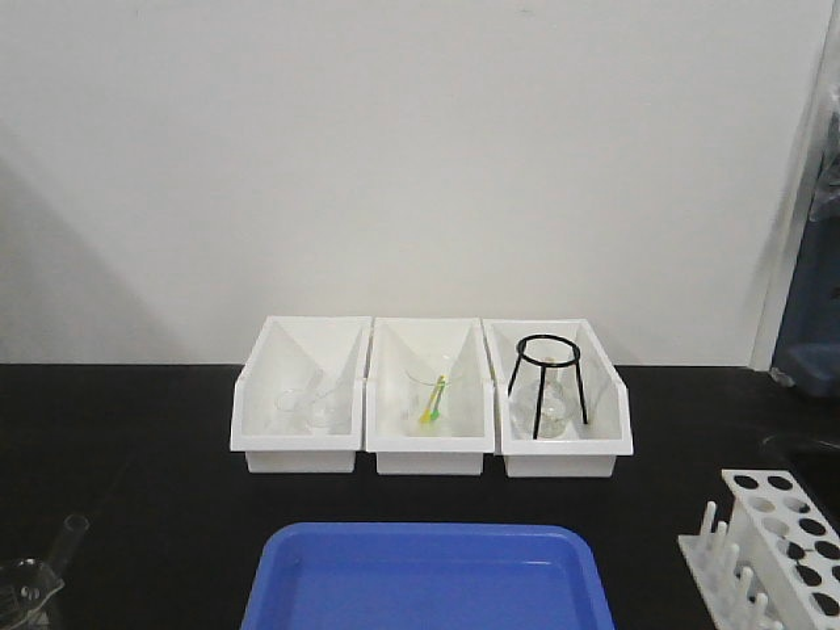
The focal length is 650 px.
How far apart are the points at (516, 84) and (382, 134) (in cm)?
19.8
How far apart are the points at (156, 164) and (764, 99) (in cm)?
87.2
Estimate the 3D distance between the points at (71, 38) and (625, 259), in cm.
84.6
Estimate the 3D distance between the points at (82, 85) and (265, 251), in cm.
33.3
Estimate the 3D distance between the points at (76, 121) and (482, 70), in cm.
57.3
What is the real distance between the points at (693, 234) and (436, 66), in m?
0.47
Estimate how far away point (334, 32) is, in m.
0.86
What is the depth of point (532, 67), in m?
0.89
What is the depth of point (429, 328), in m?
0.96
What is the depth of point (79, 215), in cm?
96.8
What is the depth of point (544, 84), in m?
0.89
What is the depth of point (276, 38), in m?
0.87
